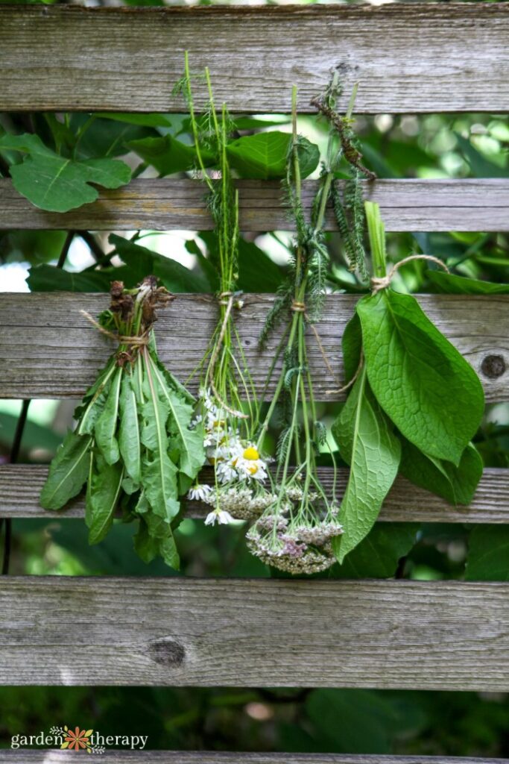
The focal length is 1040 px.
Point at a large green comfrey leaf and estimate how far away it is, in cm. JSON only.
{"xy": [364, 464], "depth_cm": 87.4}
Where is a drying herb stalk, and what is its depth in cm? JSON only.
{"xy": [223, 345], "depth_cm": 89.2}
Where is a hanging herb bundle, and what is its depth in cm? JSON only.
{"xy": [292, 398], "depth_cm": 88.9}
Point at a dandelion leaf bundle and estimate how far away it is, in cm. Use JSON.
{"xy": [130, 435], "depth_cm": 84.5}
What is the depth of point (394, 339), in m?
0.868
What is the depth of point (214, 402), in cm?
87.3
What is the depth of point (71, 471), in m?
0.884
